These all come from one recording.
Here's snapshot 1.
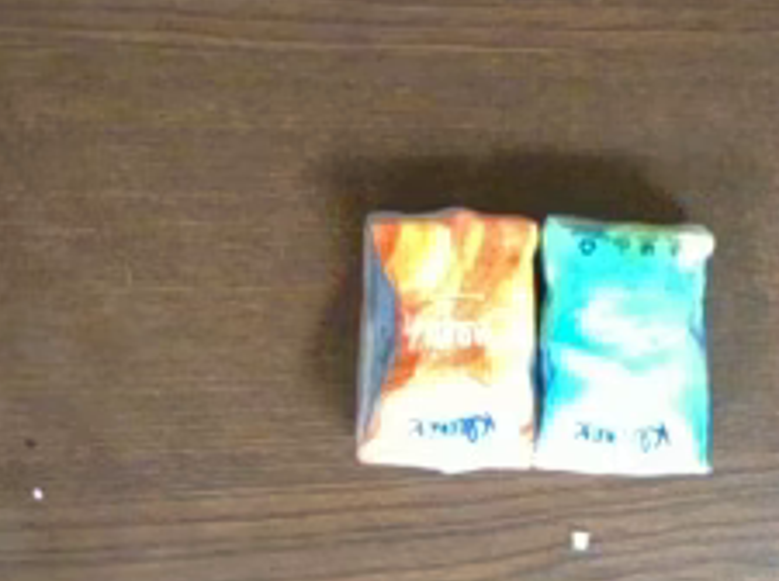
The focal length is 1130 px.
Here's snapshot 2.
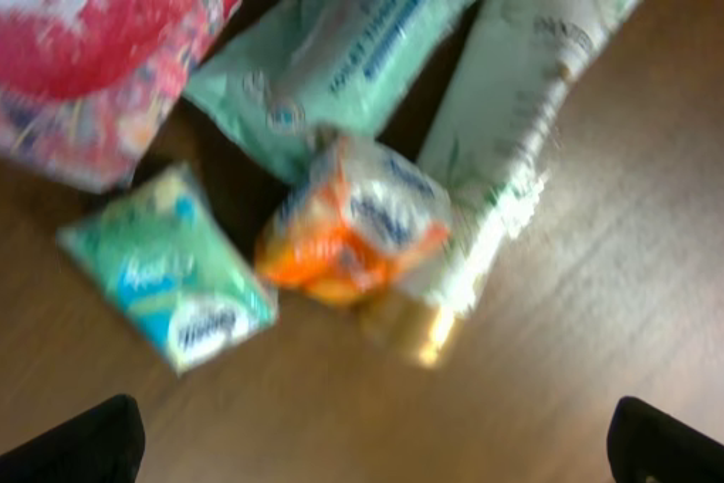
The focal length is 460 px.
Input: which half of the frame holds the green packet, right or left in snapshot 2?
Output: left
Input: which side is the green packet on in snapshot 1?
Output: right
